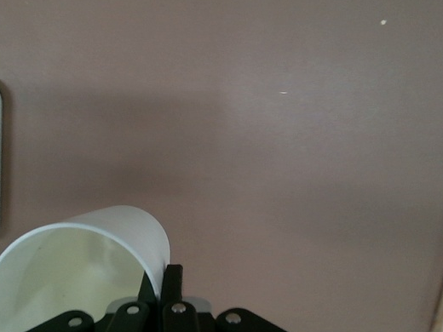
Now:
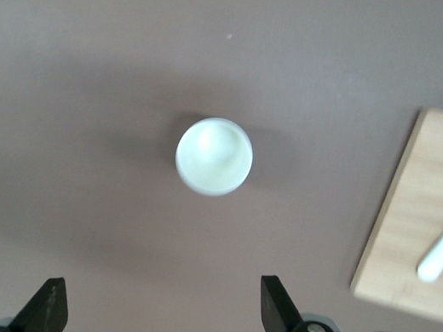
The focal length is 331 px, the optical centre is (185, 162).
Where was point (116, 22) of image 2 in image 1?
[163, 87]
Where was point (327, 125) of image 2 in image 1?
[391, 171]
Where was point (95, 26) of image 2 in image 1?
[142, 93]
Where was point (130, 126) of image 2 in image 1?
[186, 190]
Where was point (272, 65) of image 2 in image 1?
[329, 116]
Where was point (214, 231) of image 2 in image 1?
[282, 289]
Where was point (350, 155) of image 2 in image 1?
[417, 198]
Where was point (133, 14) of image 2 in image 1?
[181, 78]
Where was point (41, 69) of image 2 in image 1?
[85, 140]
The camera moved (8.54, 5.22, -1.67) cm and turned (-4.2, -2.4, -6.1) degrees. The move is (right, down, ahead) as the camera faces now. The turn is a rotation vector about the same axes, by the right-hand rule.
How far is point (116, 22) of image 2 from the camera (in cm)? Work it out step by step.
Same point in image 1: (163, 87)
Lens distortion: small
Corrected for the turn = (163, 87) rotated by (4.2, 2.4, 6.1) degrees = (186, 60)
Disparity in x = 186 - 116 = 70 px
Pixels from centre = 186 - 185 = 1 px
Depth = (focal length · move right - pixels from centre · move ahead) / disparity = (331 · 8.54 - 1 · (-1.67)) / 70 = (2826.74 - (-1.67)) / 70 = 2828.41 / 70 = 40.4 cm
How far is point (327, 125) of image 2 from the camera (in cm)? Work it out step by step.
Same point in image 1: (391, 171)
Lens distortion: small
Corrected for the turn = (391, 171) rotated by (4.2, 2.4, 6.1) degrees = (409, 170)
Disparity in x = 409 - 327 = 82 px
Pixels from centre = 409 - 185 = 224 px
Depth = (focal length · move right - pixels from centre · move ahead) / disparity = (331 · 8.54 - 224 · (-1.67)) / 82 = (2826.74 - (-374.08)) / 82 = 3200.82 / 82 = 39.0 cm
